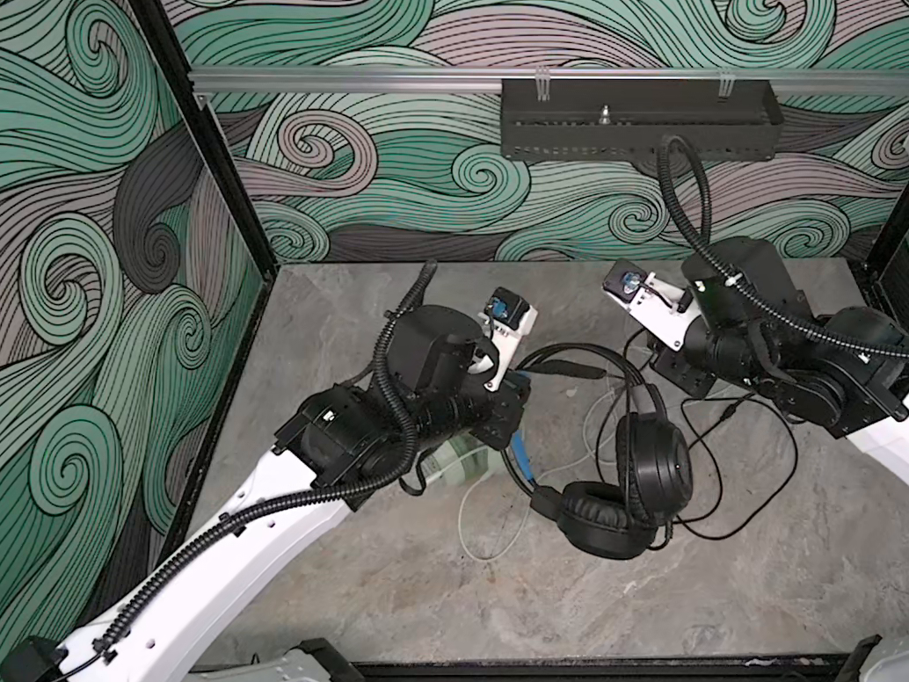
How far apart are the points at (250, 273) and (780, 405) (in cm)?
106.6
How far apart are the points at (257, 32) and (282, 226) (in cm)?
38.3
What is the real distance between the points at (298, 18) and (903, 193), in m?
1.055
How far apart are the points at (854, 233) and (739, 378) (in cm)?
89.6
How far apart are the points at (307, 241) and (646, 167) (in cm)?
66.7
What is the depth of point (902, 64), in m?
0.988
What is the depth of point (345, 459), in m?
0.457
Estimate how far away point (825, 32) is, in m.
0.949
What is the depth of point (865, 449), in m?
0.441
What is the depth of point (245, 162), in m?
1.116
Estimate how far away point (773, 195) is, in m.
1.178
